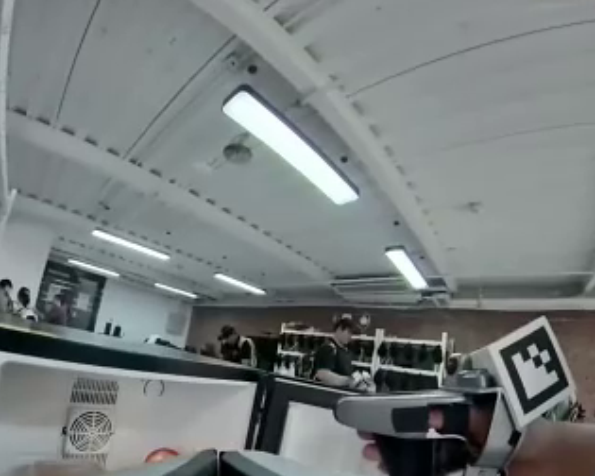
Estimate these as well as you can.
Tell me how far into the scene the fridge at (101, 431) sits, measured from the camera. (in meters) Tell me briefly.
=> Estimated at 0.34 m.
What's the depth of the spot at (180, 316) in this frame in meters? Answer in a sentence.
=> It's about 4.30 m away.
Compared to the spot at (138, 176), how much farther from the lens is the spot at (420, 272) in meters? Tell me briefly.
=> by 0.77 m
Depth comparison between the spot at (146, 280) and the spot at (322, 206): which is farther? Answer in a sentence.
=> The spot at (146, 280) is the more distant one.
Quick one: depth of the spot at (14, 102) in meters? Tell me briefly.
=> 1.66 m or so.
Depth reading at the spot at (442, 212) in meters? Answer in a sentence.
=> The camera is 2.88 m from the spot at (442, 212).
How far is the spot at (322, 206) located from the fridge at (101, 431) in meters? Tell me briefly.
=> Somewhere around 2.94 m.
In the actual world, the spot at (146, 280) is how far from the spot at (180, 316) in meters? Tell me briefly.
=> About 0.87 m apart.
